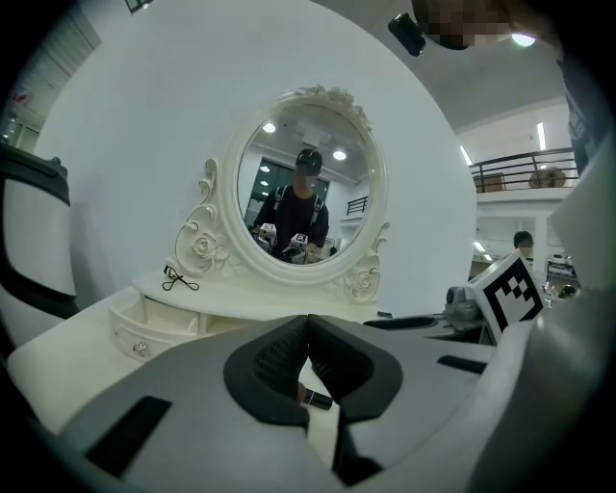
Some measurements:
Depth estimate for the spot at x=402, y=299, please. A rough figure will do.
60 centimetres.
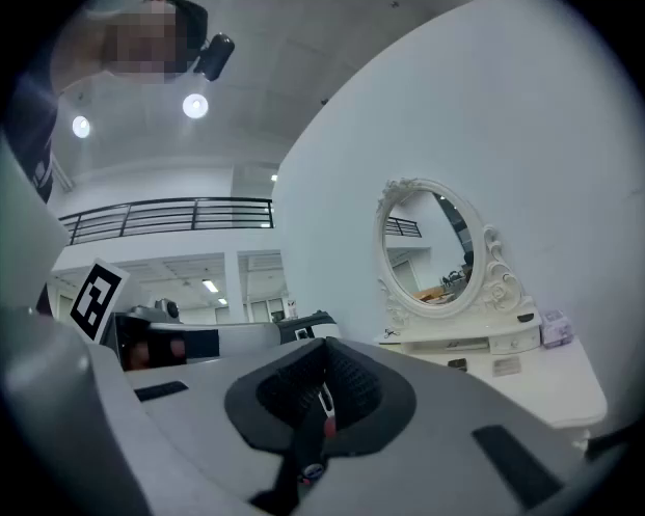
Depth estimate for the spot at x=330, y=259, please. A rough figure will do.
140 centimetres.
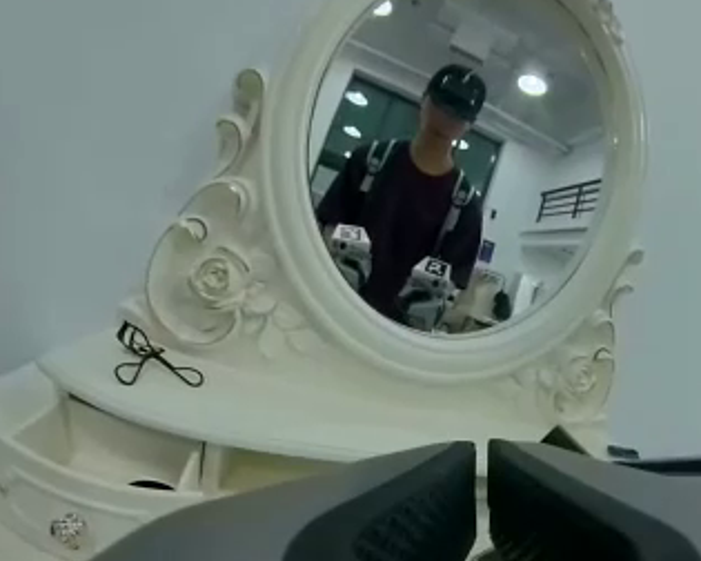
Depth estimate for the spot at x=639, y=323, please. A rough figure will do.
43 centimetres.
